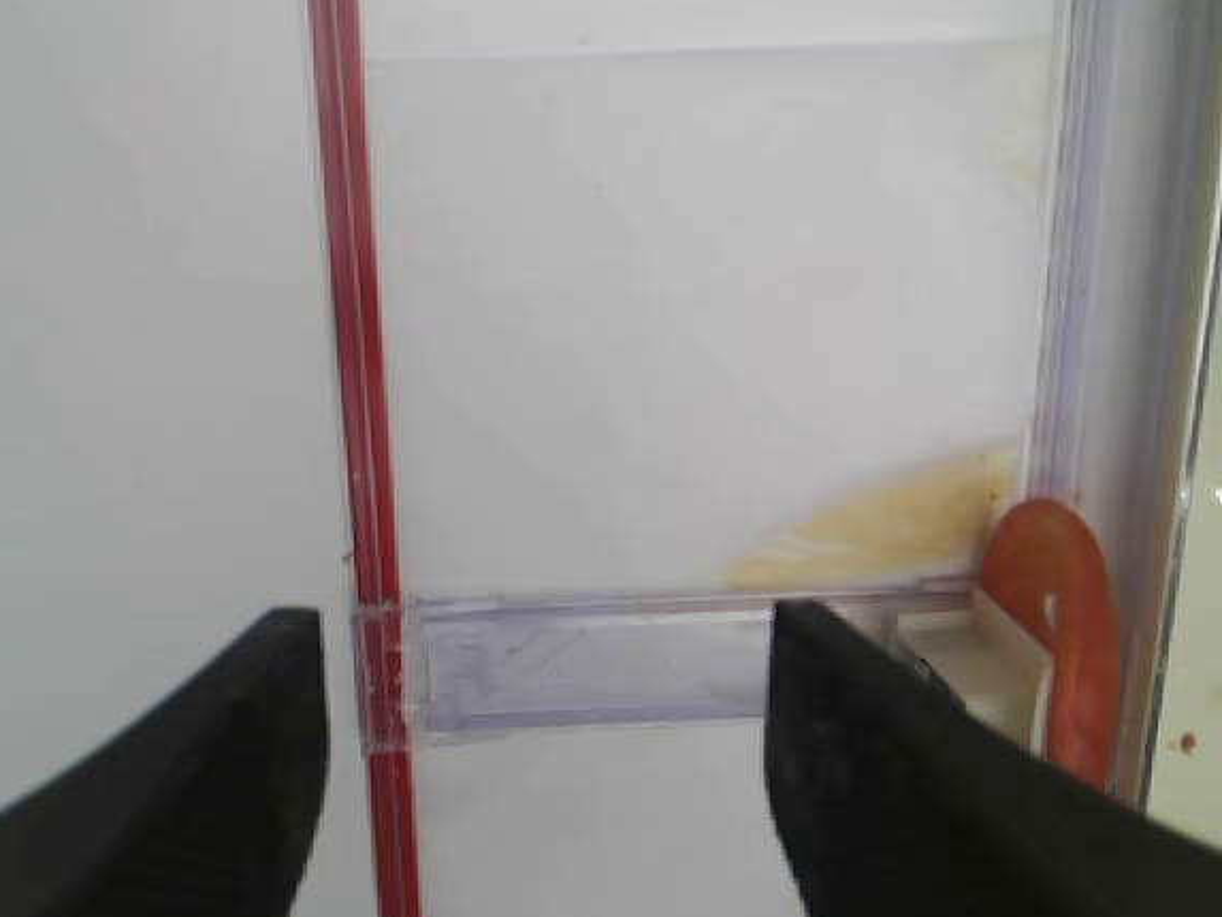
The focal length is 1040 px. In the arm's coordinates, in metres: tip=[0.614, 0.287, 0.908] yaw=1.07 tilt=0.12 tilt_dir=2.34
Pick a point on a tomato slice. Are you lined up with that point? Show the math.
Tomato slice: at (1043, 572)
Where the gripper would land: (521, 414)
Error right in the picture ≈ 0.113 m
Error up in the picture ≈ -0.029 m
Picture right, in the arm's axes = (cos(yaw), sin(yaw)) = (cos(1.07), sin(1.07)) = (0.480, 0.877)
Picture up, in the arm's axes = (-sin(yaw), cos(yaw)) = (-0.877, 0.480)
Move = error right × picture right + error up × picture up = 0.113 × (0.480, 0.877) + (-0.029) × (-0.877, 0.480) = (0.080, 0.085) m
Target = tip + move = (0.614, 0.287) + (0.080, 0.085) = (0.694, 0.372) m
Distance to move = √(0.080² + 0.085²) = 0.117 m
Lined up (within 0.02 m)? 0.117 ≥ 0.02, so no
